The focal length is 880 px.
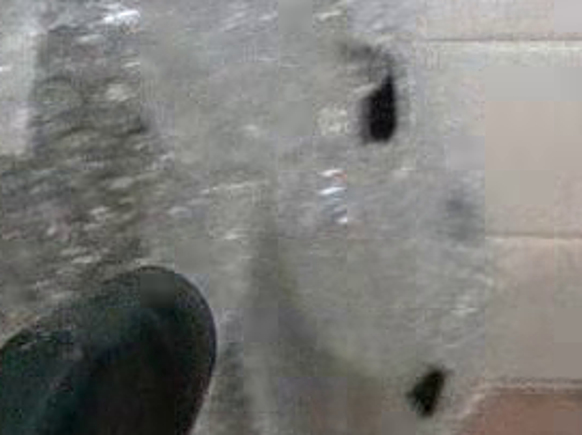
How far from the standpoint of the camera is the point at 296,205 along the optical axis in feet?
0.805

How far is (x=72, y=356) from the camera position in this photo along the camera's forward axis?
2.98 inches

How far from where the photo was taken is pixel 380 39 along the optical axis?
0.825 feet

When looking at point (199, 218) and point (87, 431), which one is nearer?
point (87, 431)

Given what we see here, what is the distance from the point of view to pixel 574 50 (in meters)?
0.787

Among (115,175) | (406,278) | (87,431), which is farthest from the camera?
(406,278)

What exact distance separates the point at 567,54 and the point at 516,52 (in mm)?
47

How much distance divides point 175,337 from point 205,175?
0.132 m

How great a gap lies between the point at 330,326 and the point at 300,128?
0.072 metres

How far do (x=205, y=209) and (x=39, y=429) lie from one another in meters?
0.160

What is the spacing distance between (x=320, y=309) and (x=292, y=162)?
0.178ft

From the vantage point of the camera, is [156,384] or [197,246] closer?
[156,384]

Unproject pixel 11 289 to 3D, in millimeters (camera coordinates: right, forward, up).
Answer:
(-63, 213, -17)

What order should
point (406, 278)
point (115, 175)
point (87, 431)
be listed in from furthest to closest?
point (406, 278) → point (115, 175) → point (87, 431)

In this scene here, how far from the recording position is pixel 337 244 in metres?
0.262

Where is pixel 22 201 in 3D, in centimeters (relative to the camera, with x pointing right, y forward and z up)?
(-5.8, 20.7, 0.3)

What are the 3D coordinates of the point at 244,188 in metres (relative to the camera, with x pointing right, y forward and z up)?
(-0.011, 0.231, 0.007)

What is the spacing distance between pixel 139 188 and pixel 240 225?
0.029m

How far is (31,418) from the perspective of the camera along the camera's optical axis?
69 mm

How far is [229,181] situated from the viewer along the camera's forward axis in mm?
228

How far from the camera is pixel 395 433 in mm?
341

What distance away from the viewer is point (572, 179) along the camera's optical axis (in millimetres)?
867
